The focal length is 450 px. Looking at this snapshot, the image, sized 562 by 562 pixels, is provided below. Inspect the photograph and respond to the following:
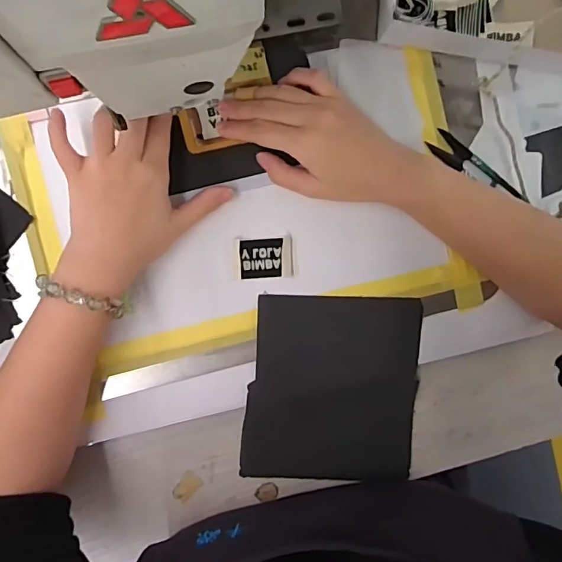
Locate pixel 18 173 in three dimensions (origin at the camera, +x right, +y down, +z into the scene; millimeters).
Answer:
(-209, -86, 358)

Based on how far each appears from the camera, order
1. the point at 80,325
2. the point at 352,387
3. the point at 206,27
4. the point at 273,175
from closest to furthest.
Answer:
the point at 206,27 → the point at 80,325 → the point at 273,175 → the point at 352,387

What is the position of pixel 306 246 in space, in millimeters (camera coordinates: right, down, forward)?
(21, -29, 381)

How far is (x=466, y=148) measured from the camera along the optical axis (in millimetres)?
386

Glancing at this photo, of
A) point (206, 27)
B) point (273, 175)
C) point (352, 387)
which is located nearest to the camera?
point (206, 27)

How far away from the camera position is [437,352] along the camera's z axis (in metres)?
0.396

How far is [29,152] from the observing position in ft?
1.176

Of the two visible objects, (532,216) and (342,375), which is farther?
(342,375)

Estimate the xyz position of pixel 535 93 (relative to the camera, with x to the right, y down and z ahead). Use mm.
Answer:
(225, -166, 398)

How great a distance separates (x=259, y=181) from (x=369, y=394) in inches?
8.23

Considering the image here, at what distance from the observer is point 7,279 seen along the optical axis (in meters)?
0.358

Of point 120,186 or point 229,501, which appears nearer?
point 120,186

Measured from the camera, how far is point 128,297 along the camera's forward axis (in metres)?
0.345

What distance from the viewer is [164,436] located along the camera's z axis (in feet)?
1.287

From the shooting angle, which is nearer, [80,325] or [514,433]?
[80,325]

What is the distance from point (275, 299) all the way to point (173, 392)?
11.7 centimetres

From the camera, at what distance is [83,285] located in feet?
1.049

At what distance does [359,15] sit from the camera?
382mm

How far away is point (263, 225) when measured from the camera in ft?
1.236

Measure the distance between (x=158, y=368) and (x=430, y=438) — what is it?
255mm

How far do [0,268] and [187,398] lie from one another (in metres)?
0.181

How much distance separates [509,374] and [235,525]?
27.5cm

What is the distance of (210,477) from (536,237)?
0.335 m
